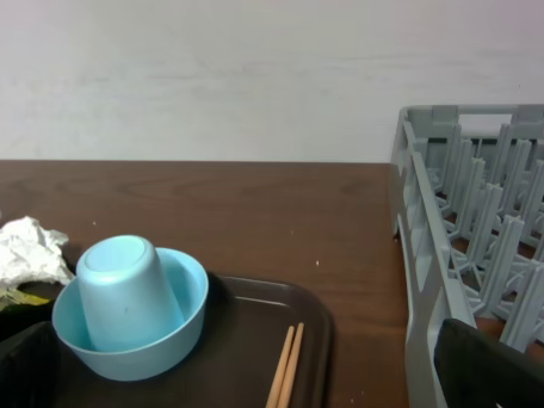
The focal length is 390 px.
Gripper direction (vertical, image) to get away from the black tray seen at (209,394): up.
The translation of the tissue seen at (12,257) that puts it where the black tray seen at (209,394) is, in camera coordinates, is 0.21 m right, 0.08 m down and 0.11 m back.
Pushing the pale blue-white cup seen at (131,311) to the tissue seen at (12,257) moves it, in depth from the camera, farther
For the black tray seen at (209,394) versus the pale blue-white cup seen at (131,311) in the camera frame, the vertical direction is down.
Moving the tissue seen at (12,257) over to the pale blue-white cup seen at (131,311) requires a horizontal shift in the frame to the right.
